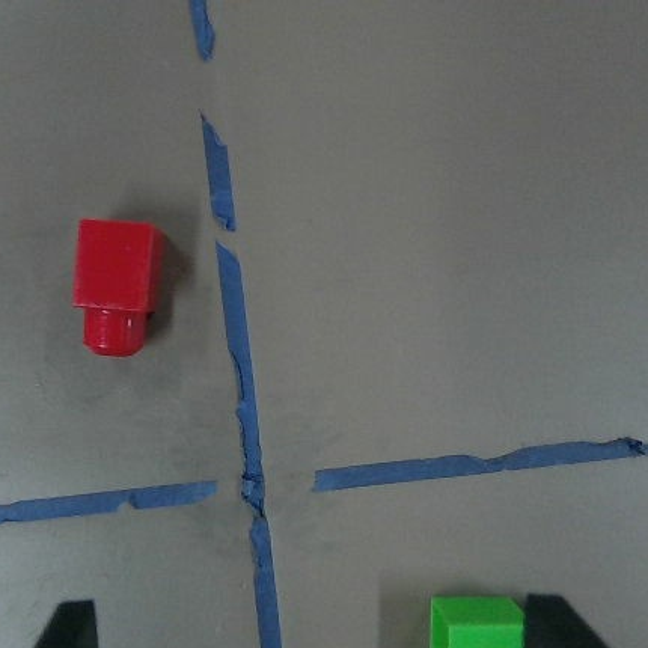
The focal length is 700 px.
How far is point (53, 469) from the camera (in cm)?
33.0
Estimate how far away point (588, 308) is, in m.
0.324
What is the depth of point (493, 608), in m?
0.319
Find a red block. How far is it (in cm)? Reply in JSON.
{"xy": [119, 252], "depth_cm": 29.0}
